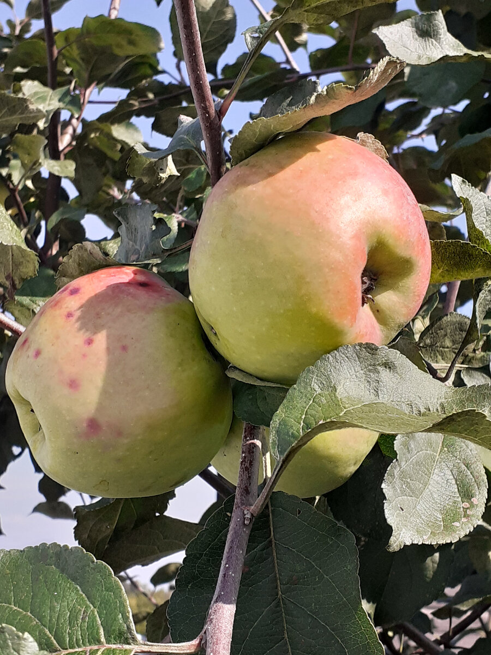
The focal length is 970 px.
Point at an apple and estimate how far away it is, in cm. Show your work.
Location: (307, 254)
Opposite edges: (210, 340), (397, 173)
Span in pixels = sqrt((397 - 210)**2 + (340 - 173)**2) = 251 px
Actual span ~ 7.8 cm
Depth = focal length * actual span / span in pixels = 970 * 7.8 / 251 = 30.1 cm
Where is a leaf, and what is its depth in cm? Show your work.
Location: (306, 107)
Opposite edges: (232, 141), (402, 63)
Span in pixels = sqrt((402 - 232)**2 + (141 - 63)**2) = 187 px
Actual span ~ 6.0 cm
Depth = focal length * actual span / span in pixels = 970 * 6.0 / 187 = 31.1 cm
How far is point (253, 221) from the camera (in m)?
0.30
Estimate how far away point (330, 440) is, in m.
0.38
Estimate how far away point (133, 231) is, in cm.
40.2
